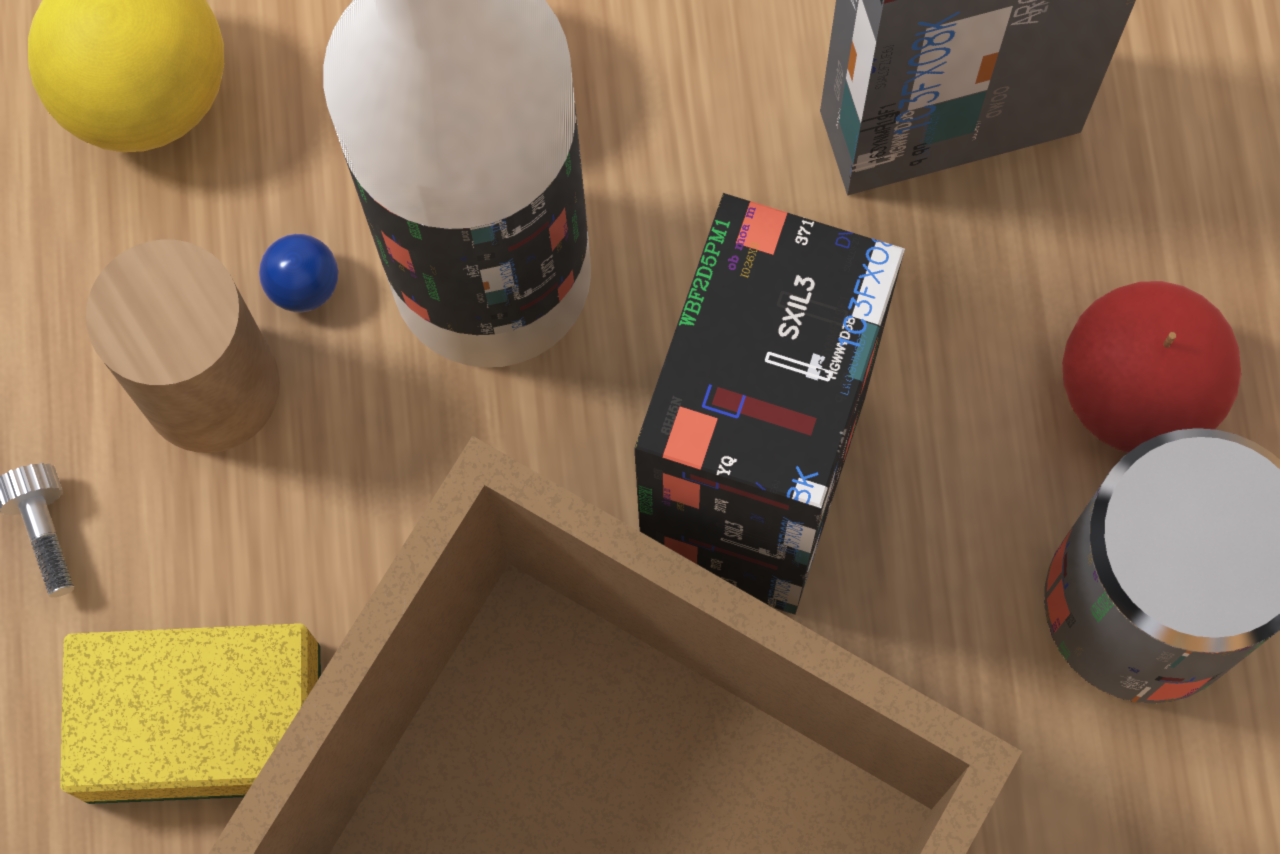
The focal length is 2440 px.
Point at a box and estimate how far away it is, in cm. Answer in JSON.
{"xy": [762, 395], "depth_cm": 73.8}
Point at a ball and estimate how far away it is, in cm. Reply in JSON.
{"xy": [126, 68], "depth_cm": 87.8}
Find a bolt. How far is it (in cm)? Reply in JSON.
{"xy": [31, 504], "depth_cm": 88.6}
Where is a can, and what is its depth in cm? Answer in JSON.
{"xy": [1170, 567], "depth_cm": 77.9}
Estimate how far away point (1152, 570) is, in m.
0.78
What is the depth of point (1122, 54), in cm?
94.6
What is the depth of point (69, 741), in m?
0.84
